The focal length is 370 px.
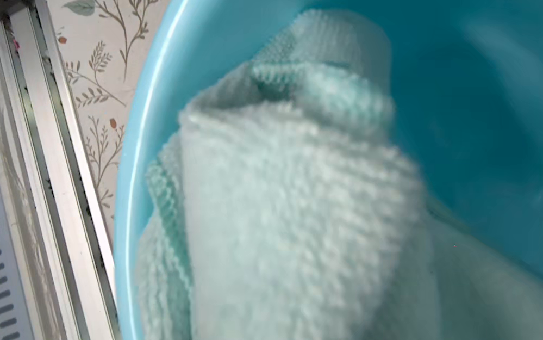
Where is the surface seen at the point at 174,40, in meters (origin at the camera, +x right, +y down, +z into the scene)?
(-0.028, -0.034, 0.099)

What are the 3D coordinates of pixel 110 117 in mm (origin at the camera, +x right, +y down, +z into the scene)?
(-139, -43, 309)

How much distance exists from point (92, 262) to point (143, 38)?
18.1cm

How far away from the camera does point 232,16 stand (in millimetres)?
99

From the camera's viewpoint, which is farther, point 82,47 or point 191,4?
point 82,47

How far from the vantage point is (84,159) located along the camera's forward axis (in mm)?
317

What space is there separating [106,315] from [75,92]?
6.97 inches

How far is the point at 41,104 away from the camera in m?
0.321

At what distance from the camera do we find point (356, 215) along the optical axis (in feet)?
0.183

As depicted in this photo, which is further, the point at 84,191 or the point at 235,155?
the point at 84,191

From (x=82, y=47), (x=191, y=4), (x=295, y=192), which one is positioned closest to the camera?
(x=295, y=192)

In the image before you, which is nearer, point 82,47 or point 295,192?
point 295,192

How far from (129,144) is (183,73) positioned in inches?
1.00

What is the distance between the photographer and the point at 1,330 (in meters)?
0.338

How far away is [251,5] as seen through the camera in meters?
0.100

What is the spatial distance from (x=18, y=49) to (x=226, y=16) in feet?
1.054

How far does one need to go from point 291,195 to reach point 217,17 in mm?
63

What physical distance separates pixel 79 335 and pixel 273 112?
33.9 centimetres

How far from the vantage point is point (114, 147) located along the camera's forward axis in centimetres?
31.0

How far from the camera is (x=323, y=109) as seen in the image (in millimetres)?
63

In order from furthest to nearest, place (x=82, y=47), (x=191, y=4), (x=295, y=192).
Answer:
1. (x=82, y=47)
2. (x=191, y=4)
3. (x=295, y=192)

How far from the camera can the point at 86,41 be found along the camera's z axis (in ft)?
1.009

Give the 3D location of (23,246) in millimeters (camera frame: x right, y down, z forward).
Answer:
(-217, 59, 329)
